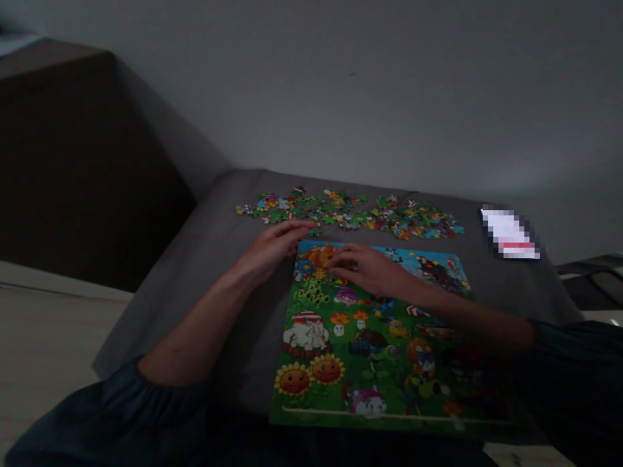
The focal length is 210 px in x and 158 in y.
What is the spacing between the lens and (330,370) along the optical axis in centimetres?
25.6

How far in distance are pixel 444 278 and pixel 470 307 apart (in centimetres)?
14.5

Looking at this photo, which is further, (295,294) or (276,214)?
(276,214)

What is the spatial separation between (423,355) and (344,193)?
0.39 meters

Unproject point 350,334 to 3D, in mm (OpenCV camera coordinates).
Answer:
(53, 185, 284)

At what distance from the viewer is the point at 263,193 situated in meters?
0.44

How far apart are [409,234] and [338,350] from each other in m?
0.29

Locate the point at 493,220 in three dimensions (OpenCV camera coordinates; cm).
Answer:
(42.1, -4.0, 48.6)

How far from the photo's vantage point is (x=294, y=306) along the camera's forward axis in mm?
299

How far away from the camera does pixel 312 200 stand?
0.43 m

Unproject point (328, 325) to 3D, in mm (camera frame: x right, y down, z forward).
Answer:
(23, 172, 291)

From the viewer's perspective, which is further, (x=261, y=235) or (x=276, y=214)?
(x=276, y=214)

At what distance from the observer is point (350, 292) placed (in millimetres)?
323

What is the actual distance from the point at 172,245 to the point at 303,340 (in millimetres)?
282

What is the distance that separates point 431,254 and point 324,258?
208 millimetres

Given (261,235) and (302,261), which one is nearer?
(261,235)

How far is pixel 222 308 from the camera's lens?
23.0 cm

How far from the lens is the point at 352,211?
433mm

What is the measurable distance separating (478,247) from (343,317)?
33.4 centimetres

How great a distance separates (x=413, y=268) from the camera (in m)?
0.37

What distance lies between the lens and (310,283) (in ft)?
1.06
